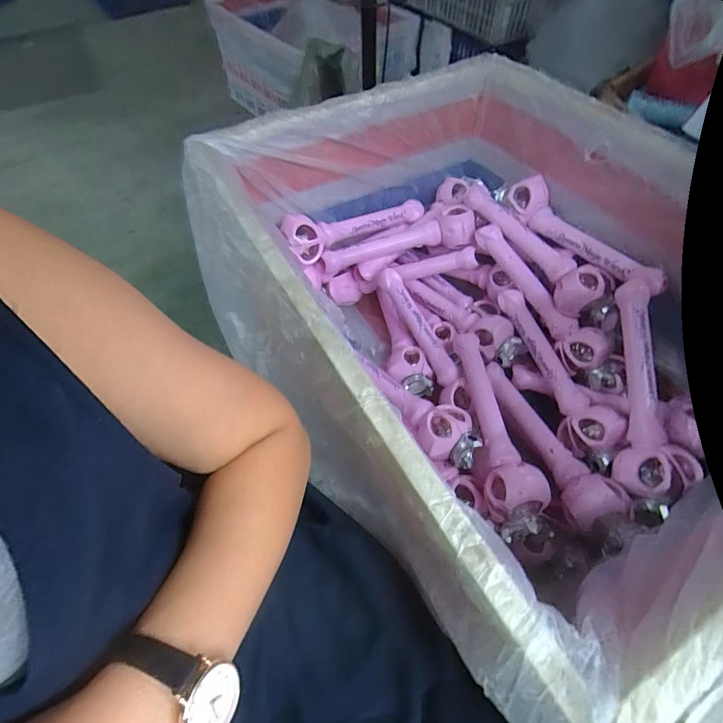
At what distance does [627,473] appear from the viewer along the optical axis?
23.87 inches

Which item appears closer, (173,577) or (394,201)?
(173,577)

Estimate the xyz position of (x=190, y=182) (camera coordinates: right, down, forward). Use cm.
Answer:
(-24.9, -26.0, 58.5)

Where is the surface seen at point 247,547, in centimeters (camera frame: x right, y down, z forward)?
(-6.8, 11.2, 24.1)

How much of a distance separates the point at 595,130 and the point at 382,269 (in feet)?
1.431

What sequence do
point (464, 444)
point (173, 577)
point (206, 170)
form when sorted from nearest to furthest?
1. point (173, 577)
2. point (206, 170)
3. point (464, 444)

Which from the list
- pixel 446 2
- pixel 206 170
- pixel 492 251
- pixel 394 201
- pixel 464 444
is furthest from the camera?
pixel 446 2

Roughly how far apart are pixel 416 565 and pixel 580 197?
724 millimetres

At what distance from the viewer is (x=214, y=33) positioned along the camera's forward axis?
1.606 m

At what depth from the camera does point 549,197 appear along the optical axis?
0.789m

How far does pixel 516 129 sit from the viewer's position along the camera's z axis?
2.661 feet

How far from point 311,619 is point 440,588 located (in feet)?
0.411

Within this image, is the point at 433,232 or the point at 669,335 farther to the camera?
the point at 433,232

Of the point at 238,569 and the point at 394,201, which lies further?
the point at 394,201

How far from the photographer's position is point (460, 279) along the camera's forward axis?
2.978ft

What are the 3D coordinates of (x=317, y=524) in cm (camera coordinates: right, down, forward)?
(-4.4, 16.3, 40.4)

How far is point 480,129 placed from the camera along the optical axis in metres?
0.855

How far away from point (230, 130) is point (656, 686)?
2.533 feet

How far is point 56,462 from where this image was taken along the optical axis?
0.514ft

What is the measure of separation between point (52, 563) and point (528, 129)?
3.096ft

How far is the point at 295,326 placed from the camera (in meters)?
0.428

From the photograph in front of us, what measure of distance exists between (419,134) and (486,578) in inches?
31.70

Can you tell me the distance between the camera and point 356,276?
887mm
